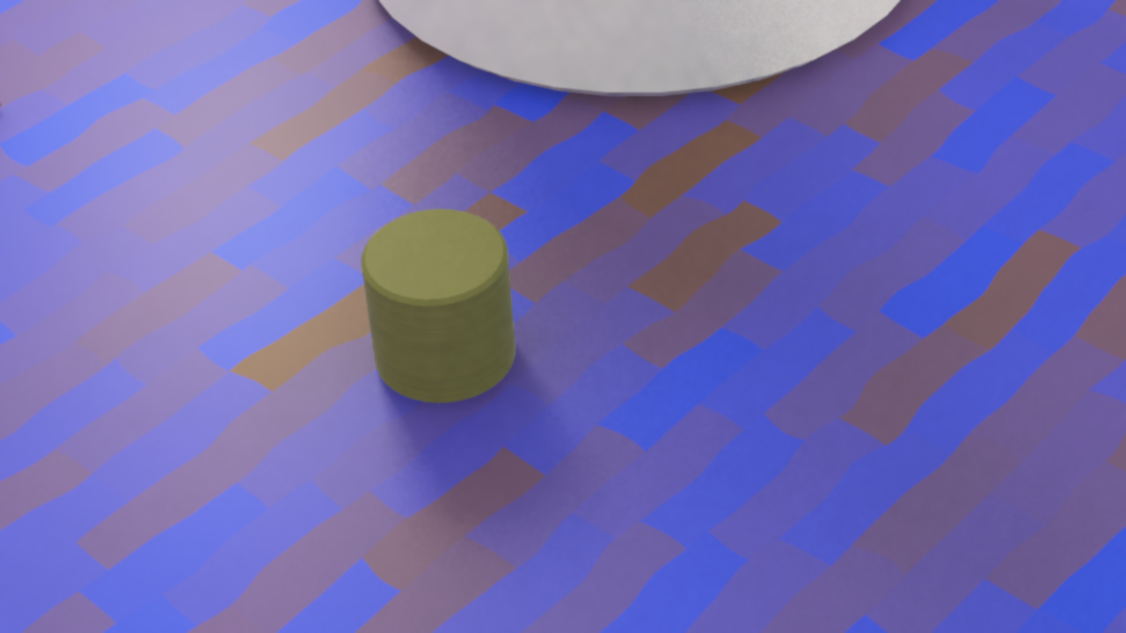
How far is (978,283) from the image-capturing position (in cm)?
40.8

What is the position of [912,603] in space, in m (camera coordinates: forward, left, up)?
(0.348, -0.061, -0.050)

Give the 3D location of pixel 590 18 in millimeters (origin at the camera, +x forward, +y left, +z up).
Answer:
(442, -6, 66)

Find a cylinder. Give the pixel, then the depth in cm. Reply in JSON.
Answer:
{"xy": [439, 305], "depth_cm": 37.1}

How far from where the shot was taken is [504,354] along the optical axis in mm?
389

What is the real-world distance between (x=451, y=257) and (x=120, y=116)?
0.396 feet

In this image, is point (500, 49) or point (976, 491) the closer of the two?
point (976, 491)

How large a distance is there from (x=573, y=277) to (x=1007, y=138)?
10.5 centimetres

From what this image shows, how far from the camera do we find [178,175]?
1.460 ft

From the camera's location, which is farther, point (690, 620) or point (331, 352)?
point (331, 352)

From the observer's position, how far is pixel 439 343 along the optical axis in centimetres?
37.7

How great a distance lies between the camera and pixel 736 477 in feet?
1.219

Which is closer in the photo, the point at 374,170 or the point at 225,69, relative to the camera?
the point at 374,170

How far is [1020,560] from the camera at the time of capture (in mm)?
354

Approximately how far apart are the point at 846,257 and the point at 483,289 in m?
0.085

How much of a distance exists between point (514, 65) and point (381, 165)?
1.57 inches

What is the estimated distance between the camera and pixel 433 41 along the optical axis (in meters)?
0.470

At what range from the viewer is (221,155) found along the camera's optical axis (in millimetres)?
450
